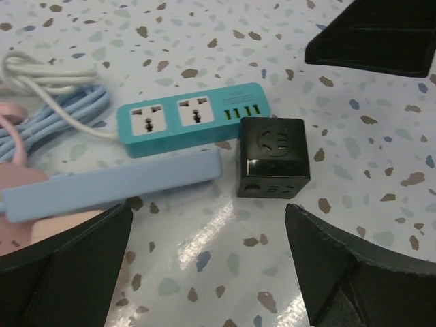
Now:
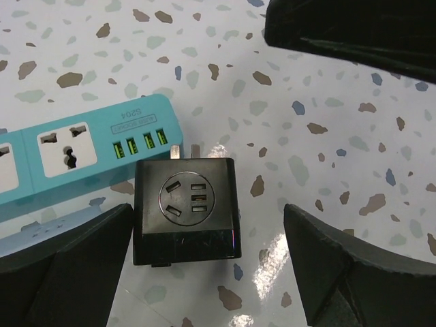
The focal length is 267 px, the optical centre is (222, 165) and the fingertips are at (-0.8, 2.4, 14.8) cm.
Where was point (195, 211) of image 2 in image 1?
[280, 149]
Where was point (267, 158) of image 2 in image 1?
[327, 136]
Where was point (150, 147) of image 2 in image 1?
[248, 115]
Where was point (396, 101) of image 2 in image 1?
out of view
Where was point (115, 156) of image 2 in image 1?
[225, 118]
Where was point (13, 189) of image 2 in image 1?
[163, 130]
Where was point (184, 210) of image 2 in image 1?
[273, 148]
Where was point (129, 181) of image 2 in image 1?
[226, 141]
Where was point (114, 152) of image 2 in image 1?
[225, 116]
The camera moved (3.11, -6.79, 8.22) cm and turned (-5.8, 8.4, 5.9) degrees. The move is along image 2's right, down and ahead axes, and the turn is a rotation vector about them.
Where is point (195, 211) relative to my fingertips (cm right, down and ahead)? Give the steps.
Same point in image 1: (280, 149)
Lens distortion: small
With the camera's turn undone = (280, 149) rotated by (5.8, -8.4, -5.9) degrees = (237, 118)
Shift in y = 118 - 211 = -93 px
Pixels from centre = 118 - 165 = -47 px
Depth = (focal length * move down - pixels from centre * move ahead) / shift = (267 * (-6.79) - (-47) * 8.22) / (-93) = (-1812.93 - (-386.34)) / (-93) = -1426.59 / (-93) = 15.3 cm
Right of the camera = (x - centre x) * depth / focal length = (195 - 222) * 15.3 / 267 = -1.5 cm
Down from the camera = (y - centre y) * depth / focal length = (211 - 165) * 15.3 / 267 = 2.6 cm
Offset = (right, down, depth) - fingertips = (-1.5, 2.6, 15.3) - (-0.8, 2.4, 14.8) = (-0.7, 0.2, 0.5) cm
Would the fingertips close on that exact spot? yes
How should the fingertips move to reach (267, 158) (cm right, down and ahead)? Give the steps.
Same point in image 1: (327, 136)
Lens distortion: small
With the camera's turn undone = (327, 136) rotated by (5.8, -8.4, -5.9) degrees = (281, 102)
Shift in y = 102 - 158 = -56 px
Pixels from centre = 102 - 165 = -63 px
Depth = (focal length * move down - pixels from centre * move ahead) / shift = (267 * (-6.79) - (-63) * 8.22) / (-56) = (-1812.93 - (-517.86)) / (-56) = -1295.07 / (-56) = 23.1 cm
Right of the camera = (x - centre x) * depth / focal length = (267 - 222) * 23.1 / 267 = 3.9 cm
Down from the camera = (y - centre y) * depth / focal length = (158 - 165) * 23.1 / 267 = -0.6 cm
Offset = (right, down, depth) - fingertips = (3.9, -0.6, 23.1) - (-0.8, 2.4, 14.8) = (4.7, -3.0, 8.3) cm
Would the fingertips close on that exact spot? no
